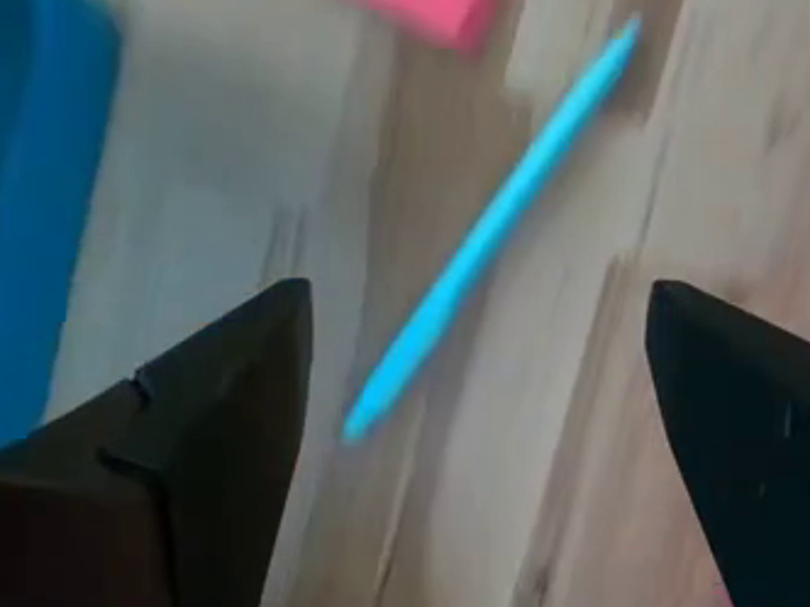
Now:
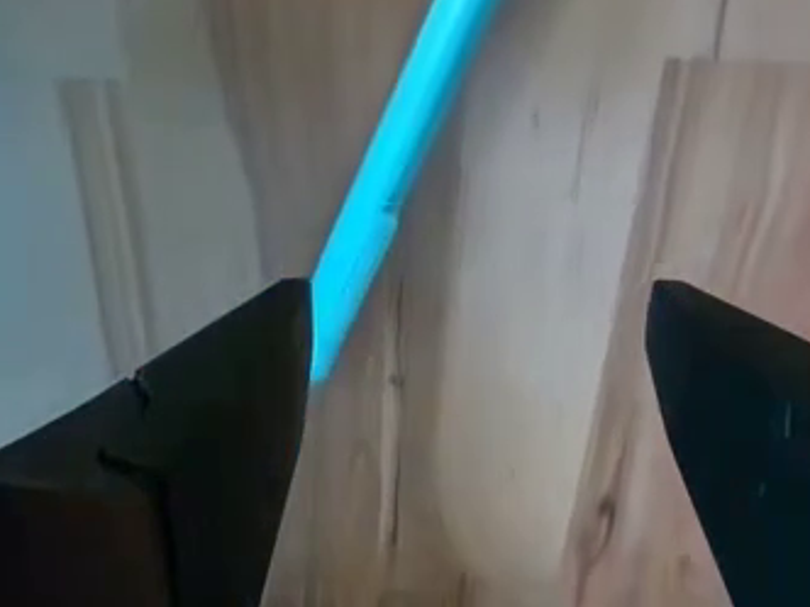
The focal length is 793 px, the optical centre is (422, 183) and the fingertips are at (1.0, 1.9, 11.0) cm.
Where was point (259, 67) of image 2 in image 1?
[393, 222]
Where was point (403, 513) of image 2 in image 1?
[397, 562]
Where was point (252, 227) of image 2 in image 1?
[356, 333]
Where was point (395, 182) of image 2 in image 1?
[453, 296]
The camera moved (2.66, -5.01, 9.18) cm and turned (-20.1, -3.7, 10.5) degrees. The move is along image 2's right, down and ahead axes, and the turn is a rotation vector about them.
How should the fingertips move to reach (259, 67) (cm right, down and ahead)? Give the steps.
Match in image 1: (393, 222)
Lens distortion: small
Corrected for the turn = (393, 222) rotated by (20.1, 3.7, -10.5) degrees = (426, -62)
Disparity in x = 426 - 259 = 167 px
Pixels from centre = 426 - 422 = 4 px
Depth = (focal length × move right - pixels from centre × move ahead) / disparity = (793 × 2.66 - 4 × 9.18) / 167 = (2109.38 - 36.72) / 167 = 2072.66 / 167 = 12.4 cm
Right of the camera = (x - centre x) × depth / focal length = (259 - 422) × 12.4 / 793 = -2.5 cm
Down from the camera = (y - centre y) × depth / focal length = (67 - 183) × 12.4 / 793 = -1.8 cm
Offset = (right, down, depth) - fingertips = (-2.5, -1.8, 12.4) - (1.0, 1.9, 11.0) = (-3.5, -3.7, 1.4) cm
Between the fingers? no
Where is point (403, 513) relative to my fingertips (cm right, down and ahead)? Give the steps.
Match in image 1: (397, 562)
Lens distortion: small
Corrected for the turn = (397, 562) rotated by (20.1, 3.7, -10.5) degrees = (487, 254)
Disparity in y = 254 - 513 = -259 px
Pixels from centre = 254 - 183 = 71 px
Depth = (focal length × move down - pixels from centre × move ahead) / disparity = (793 × (-5.01) - 71 × 9.18) / (-259) = (-3972.93 - 651.78) / (-259) = -4624.71 / (-259) = 17.9 cm
Right of the camera = (x - centre x) × depth / focal length = (403 - 422) × 17.9 / 793 = -0.4 cm
Down from the camera = (y - centre y) × depth / focal length = (513 - 183) × 17.9 / 793 = 7.4 cm
Offset = (right, down, depth) - fingertips = (-0.4, 7.4, 17.9) - (1.0, 1.9, 11.0) = (-1.4, 5.5, 6.9) cm
Between the fingers? no
